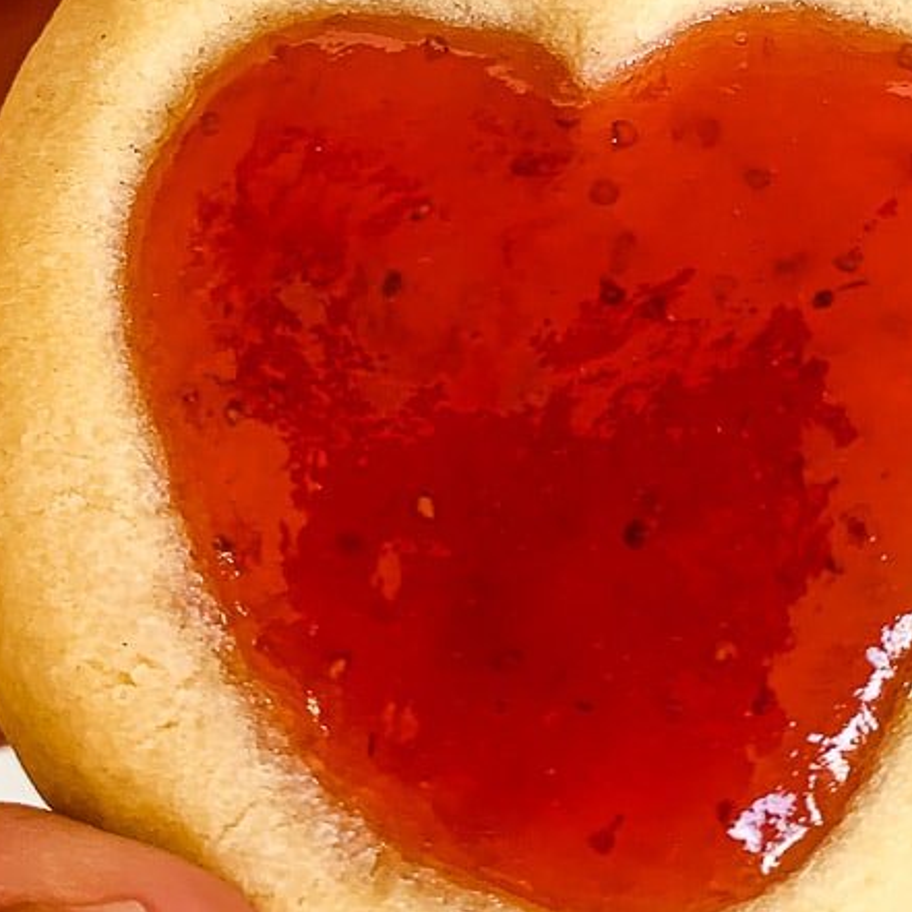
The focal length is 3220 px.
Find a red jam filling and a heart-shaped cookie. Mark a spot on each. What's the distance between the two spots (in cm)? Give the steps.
Red jam filling: at (588, 427), depth ≈ 15.2 cm
Heart-shaped cookie: at (582, 365), depth ≈ 15.3 cm
Difference in the image plane ≈ 0.3 cm
Depth difference = 15.3 − 15.2 = 0.1 cm
Distance = √(difference in the image plane² + depth difference²) = √(0.3² + 0.1²) = 0.3 cm
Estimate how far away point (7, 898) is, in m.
0.152
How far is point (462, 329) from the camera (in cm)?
15.4
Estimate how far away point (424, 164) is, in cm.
15.6
